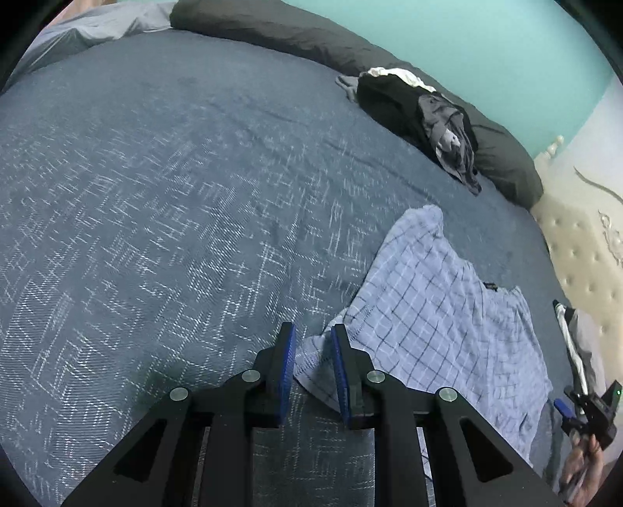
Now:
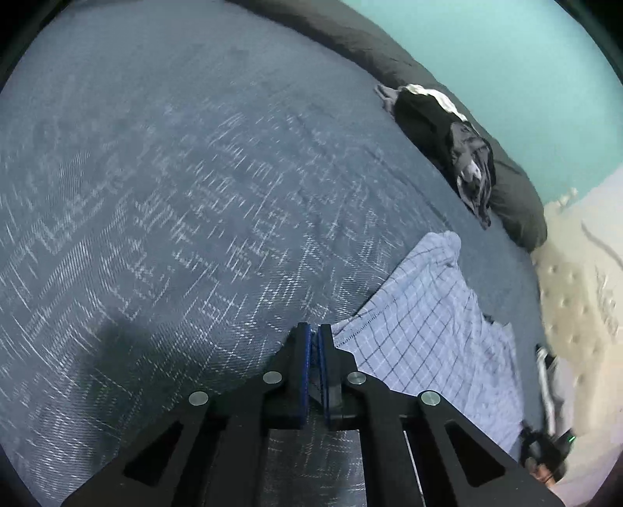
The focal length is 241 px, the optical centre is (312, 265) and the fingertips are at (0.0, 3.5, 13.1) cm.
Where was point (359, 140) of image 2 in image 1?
[318, 136]
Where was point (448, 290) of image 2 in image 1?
[440, 266]
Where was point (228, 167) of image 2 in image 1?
[180, 196]
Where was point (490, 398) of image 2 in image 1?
[508, 368]
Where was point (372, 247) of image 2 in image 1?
[340, 240]
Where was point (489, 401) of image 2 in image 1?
[507, 372]
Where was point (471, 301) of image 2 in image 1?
[467, 272]
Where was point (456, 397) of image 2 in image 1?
[472, 375]
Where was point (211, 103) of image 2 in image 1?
[161, 137]
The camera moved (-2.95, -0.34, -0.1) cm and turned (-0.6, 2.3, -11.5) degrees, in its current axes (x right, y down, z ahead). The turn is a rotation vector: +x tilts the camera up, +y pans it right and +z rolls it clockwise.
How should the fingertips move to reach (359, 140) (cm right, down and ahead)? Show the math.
In image 1: (318, 136)
Lens distortion: too large to triangulate
Estimated depth ≈ 26.6 cm
Right of the camera ≈ 5.8 cm
Down from the camera ≈ -15.6 cm
From the fingertips = (right, down, depth) - fingertips = (5.8, -15.6, 26.6) - (0.0, 3.5, 13.1) = (5.8, -19.1, 13.5) cm
Is that point where the fingertips would close? no
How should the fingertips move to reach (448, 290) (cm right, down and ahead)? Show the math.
In image 1: (440, 266)
Lens distortion: too large to triangulate
Estimated depth ≈ 21.8 cm
Right of the camera ≈ 13.9 cm
Down from the camera ≈ 2.6 cm
From the fingertips = (right, down, depth) - fingertips = (13.9, 2.6, 21.8) - (0.0, 3.5, 13.1) = (13.9, -0.9, 8.7) cm
Is that point where the fingertips would close? no
